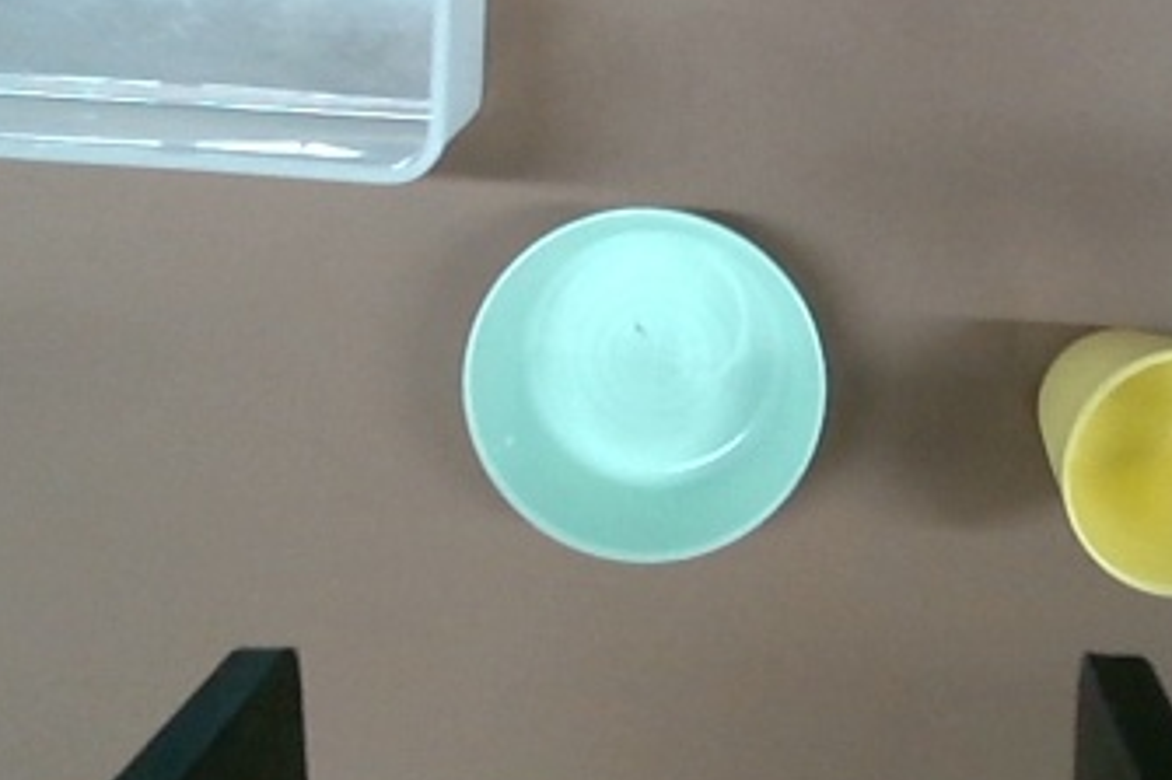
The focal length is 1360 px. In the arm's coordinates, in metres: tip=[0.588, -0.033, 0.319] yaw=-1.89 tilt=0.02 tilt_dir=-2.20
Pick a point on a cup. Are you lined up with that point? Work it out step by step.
Cup: pixel (1170, 438)
Spot straight below the gripper: (732, 315)
Gap right in the picture ≈ 0.155 m
Gap up in the picture ≈ -0.047 m
Picture right, in the arm's axes = (cos(yaw), sin(yaw)) = (cos(-1.89), sin(-1.89)) = (-0.314, -0.949)
Picture up, in the arm's axes = (-sin(yaw), cos(yaw)) = (0.949, -0.314)
Move = gap right * picture right + gap up * picture up = 0.155 * (-0.314, -0.949) + (-0.047) * (0.949, -0.314) = (-0.093, -0.132) m
Target = tip + move = (0.588, -0.033) + (-0.093, -0.132) = (0.495, -0.165) m
Length of the move = sqrt((-0.093)^2 + (-0.132)^2) = 0.161 m
Lined up (within 0.02 m)? 0.161 >= 0.02, so no
